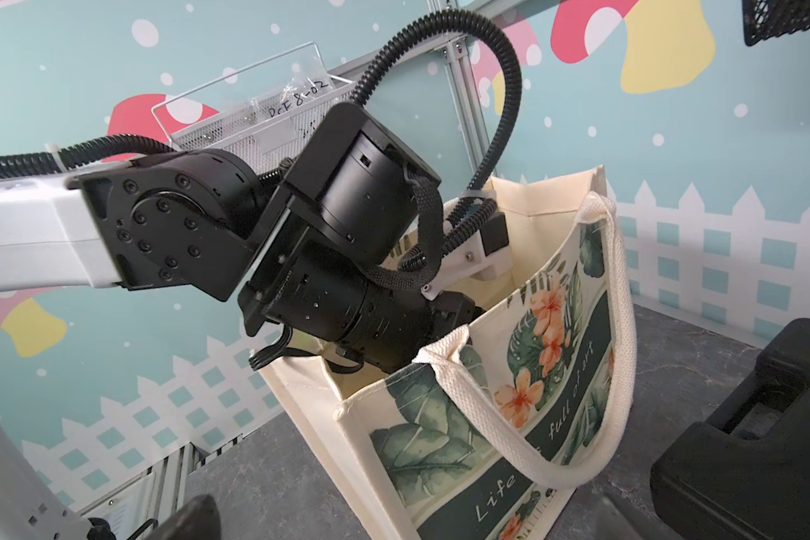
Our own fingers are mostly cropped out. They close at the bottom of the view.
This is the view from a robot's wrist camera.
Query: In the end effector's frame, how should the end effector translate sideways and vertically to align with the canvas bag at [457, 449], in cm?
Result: 3.1 cm to the right, then 10.2 cm down
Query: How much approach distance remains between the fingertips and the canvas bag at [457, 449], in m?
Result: Roughly 0.123 m
